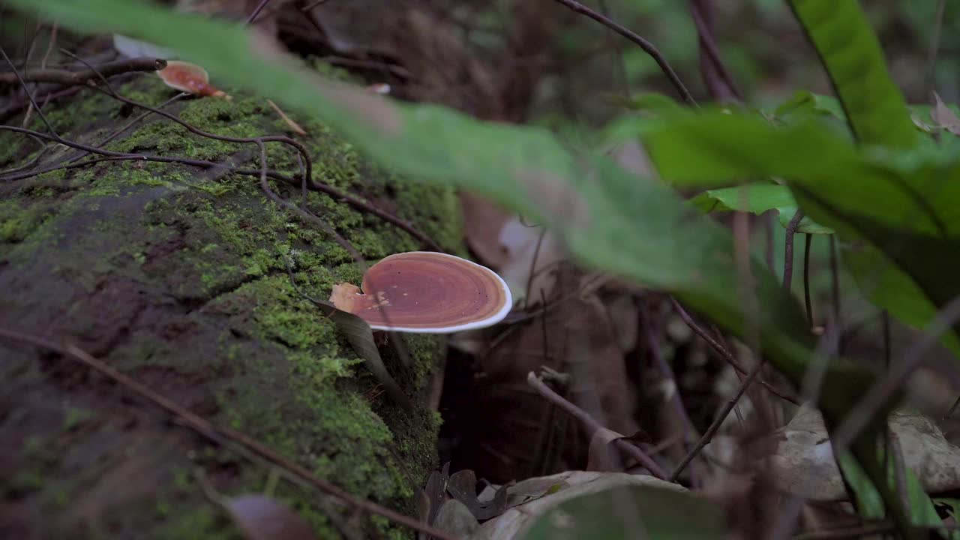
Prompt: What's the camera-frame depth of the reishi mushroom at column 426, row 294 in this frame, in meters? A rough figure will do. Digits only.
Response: 0.33

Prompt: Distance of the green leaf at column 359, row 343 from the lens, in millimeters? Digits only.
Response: 330

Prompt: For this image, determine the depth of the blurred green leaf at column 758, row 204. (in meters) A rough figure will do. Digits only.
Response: 0.35

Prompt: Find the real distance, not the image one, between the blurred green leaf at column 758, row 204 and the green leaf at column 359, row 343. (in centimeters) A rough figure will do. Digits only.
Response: 18

